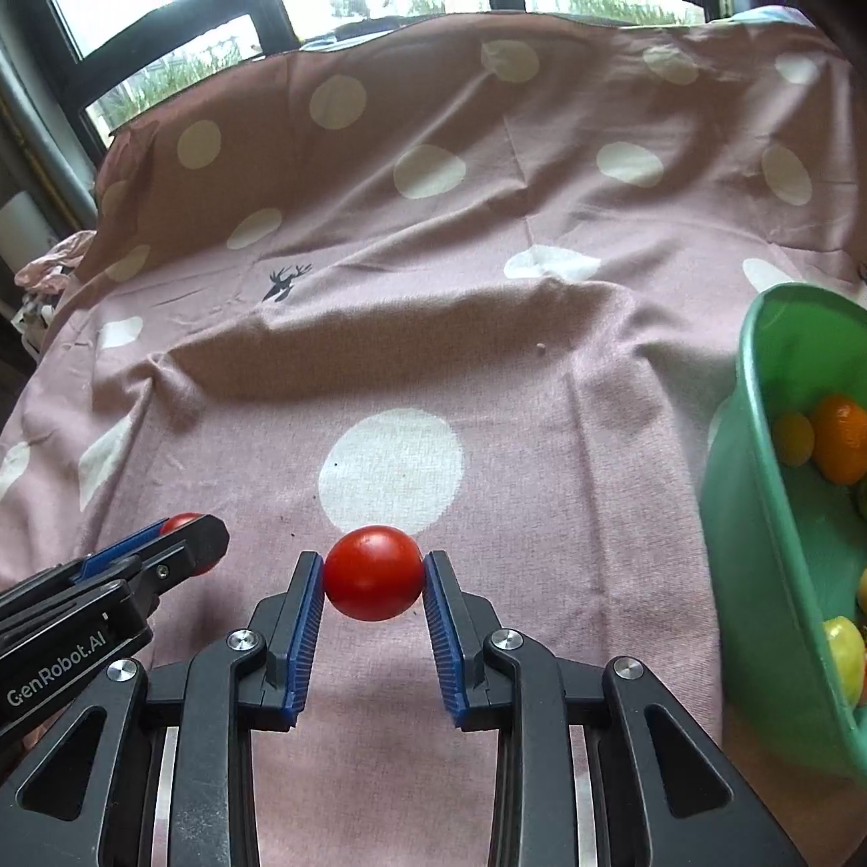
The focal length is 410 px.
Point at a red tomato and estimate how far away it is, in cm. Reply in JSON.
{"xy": [373, 574], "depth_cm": 11.1}
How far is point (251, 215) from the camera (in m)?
0.402
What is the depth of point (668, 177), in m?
0.243
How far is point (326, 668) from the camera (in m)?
0.147
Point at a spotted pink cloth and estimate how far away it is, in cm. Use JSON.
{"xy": [443, 334], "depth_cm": 20.3}
